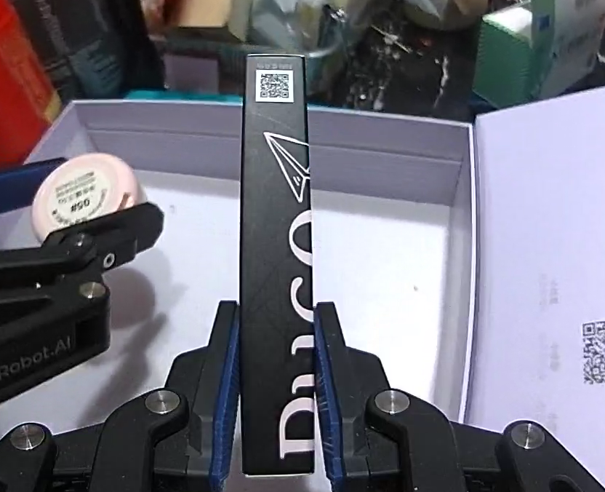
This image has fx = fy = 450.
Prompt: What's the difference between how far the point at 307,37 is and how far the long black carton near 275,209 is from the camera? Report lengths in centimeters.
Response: 14.7

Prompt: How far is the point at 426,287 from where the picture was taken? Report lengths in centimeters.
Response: 20.4

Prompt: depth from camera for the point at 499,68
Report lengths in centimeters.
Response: 24.6

